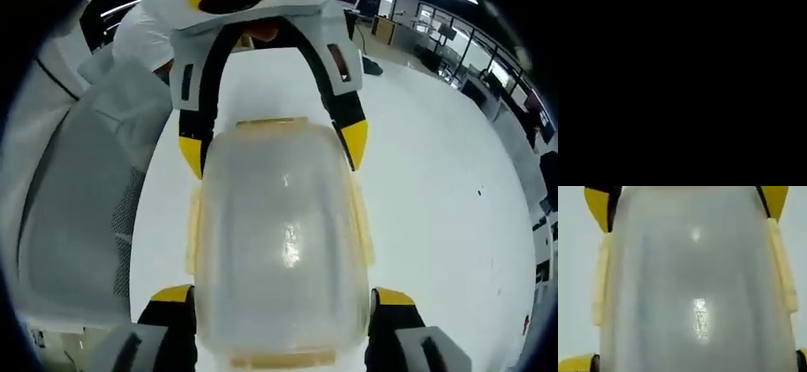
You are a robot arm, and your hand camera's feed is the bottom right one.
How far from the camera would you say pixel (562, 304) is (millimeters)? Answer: 202 mm
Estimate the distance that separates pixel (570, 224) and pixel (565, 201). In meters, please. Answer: 0.056 m
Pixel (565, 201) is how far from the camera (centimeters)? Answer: 26.3 cm
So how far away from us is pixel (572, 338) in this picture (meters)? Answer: 0.187 m
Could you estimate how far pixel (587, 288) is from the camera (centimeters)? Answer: 20.5 cm
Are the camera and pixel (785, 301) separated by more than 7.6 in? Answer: No
